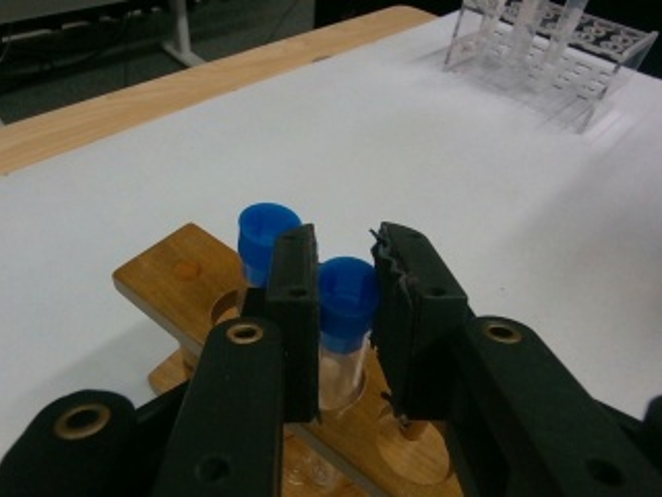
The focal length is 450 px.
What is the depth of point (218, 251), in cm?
15.9
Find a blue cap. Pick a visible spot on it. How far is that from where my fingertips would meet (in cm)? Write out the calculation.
Where the fingertips would meet: at (342, 279), depth ≈ 11.4 cm
Blue cap: at (348, 278), depth ≈ 9.3 cm
Forward = object depth − fingertip depth = 9.3 − 11.4 = -2.1 cm
Right of the fingertips ≈ 0.0 cm
Down from the fingertips ≈ -0.1 cm
Straight-line distance = √(forward² + right² + down²) = √((-2.1)² + 0.0² + (-0.1)²) = 2.1 cm
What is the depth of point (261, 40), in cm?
198.6
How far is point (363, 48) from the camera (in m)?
0.501
